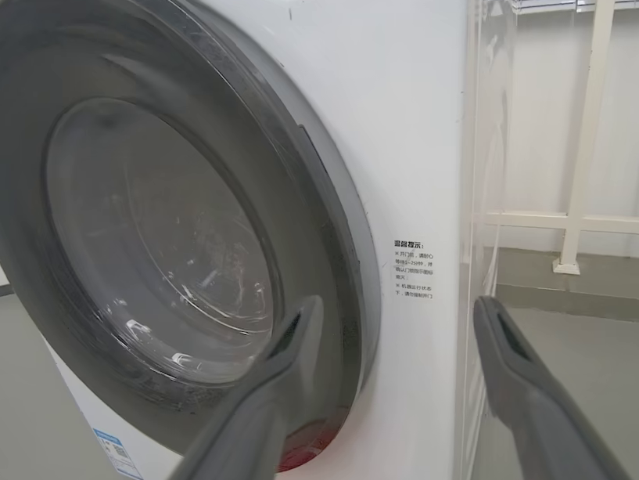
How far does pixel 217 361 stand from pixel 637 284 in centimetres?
103.0

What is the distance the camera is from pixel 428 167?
0.773 ft

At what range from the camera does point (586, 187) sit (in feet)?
2.718

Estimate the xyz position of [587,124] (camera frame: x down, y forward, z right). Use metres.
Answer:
(-0.269, 0.792, 0.617)

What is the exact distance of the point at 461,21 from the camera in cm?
19.7

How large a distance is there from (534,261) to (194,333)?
898 millimetres

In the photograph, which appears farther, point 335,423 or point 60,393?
point 60,393

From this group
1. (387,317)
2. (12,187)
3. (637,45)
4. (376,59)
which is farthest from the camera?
(637,45)

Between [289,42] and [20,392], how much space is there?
106.1 centimetres

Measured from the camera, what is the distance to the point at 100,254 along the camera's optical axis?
1.590 ft

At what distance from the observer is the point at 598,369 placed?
2.382 feet

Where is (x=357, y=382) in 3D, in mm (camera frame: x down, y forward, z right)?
(108, 288, 29)

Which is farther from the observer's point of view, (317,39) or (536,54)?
(536,54)

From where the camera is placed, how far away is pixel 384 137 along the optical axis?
0.794 feet

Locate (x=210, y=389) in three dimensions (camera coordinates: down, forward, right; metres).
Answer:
(0.159, 0.426, -0.115)

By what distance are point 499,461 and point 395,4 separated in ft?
2.175

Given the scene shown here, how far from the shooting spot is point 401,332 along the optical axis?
11.58 inches

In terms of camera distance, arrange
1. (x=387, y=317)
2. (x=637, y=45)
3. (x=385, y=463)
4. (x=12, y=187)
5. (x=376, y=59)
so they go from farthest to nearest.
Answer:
(x=637, y=45) > (x=12, y=187) > (x=385, y=463) > (x=387, y=317) > (x=376, y=59)

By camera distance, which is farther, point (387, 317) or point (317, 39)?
point (387, 317)

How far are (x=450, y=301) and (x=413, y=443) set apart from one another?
0.158 metres

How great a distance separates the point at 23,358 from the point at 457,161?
4.079 feet

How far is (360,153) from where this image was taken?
25.5 centimetres

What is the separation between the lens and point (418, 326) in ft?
0.933
